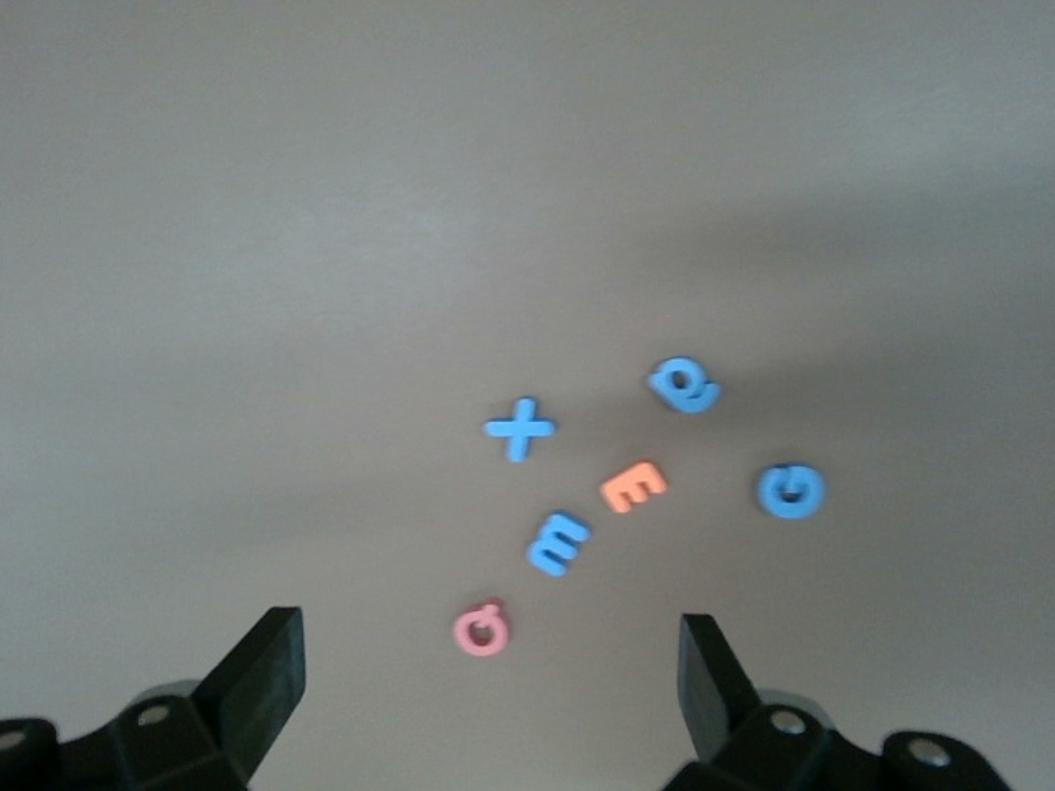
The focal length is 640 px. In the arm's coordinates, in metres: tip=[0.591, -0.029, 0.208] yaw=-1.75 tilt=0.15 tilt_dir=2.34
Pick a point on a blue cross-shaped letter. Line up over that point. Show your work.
Blue cross-shaped letter: at (521, 427)
Spot straight below the gripper: (547, 435)
Error right in the picture ≈ -0.015 m
Error up in the picture ≈ 0.005 m
Picture right, in the arm's axes = (cos(yaw), sin(yaw)) = (cos(-1.75), sin(-1.75)) = (-0.178, -0.984)
Picture up, in the arm's axes = (-sin(yaw), cos(yaw)) = (0.984, -0.178)
Move = error right * picture right + error up * picture up = -0.015 * (-0.178, -0.984) + 0.005 * (0.984, -0.178) = (0.008, 0.014) m
Goal = tip + move = (0.591, -0.029) + (0.008, 0.014) = (0.599, -0.015) m
Distance to move = sqrt(0.008^2 + 0.014^2) = 0.016 m
Lined up already (within 0.02 m)? 0.016 < 0.02, so yes
